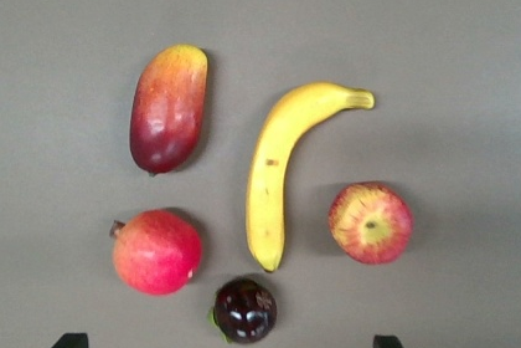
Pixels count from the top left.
**Question:** How wide do my fingers need to spread to hold the apple at (371, 221)? Report lengths in centimetres. Digits only.
**Answer:** 7

**Question:** Give the 3D distance separating the banana at (308, 105) and the apple at (371, 221). Report lengths in centimetres. Digits only.
**Answer:** 12

**Question:** How far back from the lens is the apple at (371, 221)? Report lengths in centimetres. Digits only.
**Answer:** 40

